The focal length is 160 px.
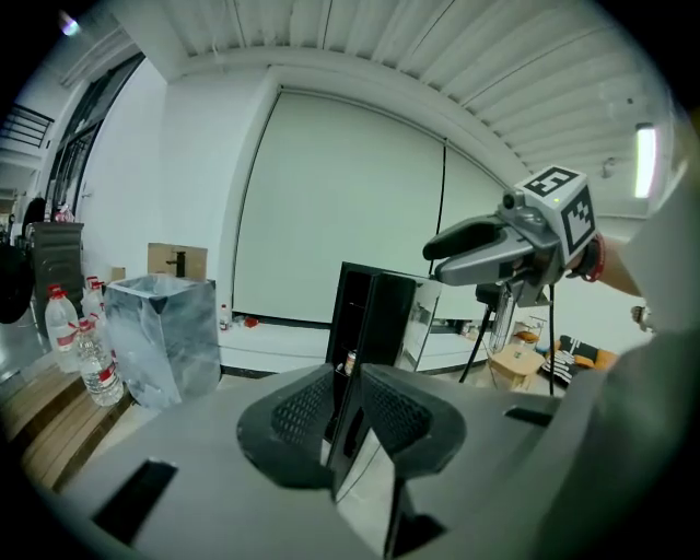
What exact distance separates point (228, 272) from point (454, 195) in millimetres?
2248

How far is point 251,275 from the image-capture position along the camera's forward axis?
1212 millimetres

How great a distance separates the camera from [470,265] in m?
0.132

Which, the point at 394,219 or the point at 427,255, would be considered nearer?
the point at 427,255

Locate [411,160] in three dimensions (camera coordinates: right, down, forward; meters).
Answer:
(0.603, -1.160, 1.319)

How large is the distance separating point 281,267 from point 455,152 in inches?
87.42

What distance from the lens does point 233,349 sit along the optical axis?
108.6 cm

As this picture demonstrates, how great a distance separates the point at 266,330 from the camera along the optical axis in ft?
4.207

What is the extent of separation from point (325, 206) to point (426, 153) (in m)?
1.190

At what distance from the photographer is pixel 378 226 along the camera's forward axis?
136.4 cm

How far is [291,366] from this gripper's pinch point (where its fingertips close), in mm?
1363

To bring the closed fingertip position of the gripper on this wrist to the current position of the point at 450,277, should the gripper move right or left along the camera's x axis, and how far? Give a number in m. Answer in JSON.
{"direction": "right", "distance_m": 0.089}

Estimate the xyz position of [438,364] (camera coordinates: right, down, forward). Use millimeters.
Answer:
(959, 897, 1542)

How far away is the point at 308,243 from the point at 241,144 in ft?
2.958

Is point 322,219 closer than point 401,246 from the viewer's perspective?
Yes

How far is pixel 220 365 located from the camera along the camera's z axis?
41.68 inches

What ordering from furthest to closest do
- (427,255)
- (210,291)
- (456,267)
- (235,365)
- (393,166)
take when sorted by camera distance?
(393,166), (235,365), (210,291), (427,255), (456,267)

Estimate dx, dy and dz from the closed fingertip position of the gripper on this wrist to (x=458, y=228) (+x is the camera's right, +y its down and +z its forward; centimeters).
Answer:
(13.2, -12.1, 7.3)

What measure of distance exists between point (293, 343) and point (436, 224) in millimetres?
1702

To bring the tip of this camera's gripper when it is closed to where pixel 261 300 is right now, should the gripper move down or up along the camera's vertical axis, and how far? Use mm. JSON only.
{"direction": "down", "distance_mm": 102}

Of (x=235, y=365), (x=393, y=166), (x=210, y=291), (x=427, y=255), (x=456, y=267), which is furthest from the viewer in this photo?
(x=393, y=166)

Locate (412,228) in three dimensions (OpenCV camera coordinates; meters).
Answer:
(0.593, -0.493, 1.433)

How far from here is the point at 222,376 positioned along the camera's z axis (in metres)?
1.056

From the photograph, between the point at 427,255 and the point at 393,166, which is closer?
the point at 427,255

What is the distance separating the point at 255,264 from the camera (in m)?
1.206

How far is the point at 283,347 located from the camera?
117.7 cm

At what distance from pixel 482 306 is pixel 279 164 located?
270.5 centimetres
